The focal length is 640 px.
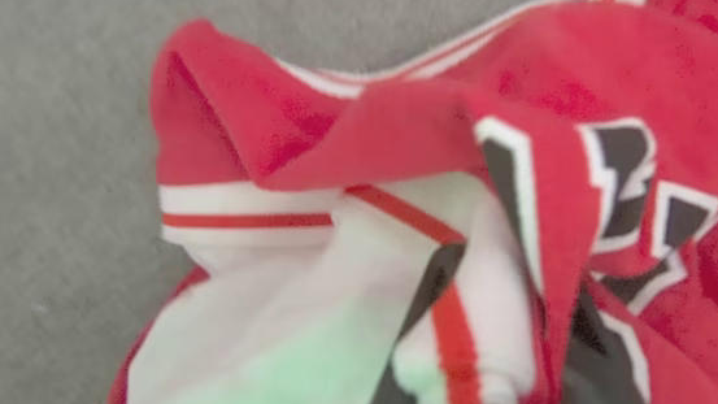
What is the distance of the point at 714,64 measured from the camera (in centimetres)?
10.9

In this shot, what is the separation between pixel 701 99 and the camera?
0.107 meters

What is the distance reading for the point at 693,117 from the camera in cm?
10.7

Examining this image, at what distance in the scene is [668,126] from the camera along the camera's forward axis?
0.108 m

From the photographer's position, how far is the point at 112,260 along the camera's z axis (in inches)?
8.23

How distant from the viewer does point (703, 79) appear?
10.8cm

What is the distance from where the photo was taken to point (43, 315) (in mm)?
211

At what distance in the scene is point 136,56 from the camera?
21.9 cm

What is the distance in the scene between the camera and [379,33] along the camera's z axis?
0.672 feet
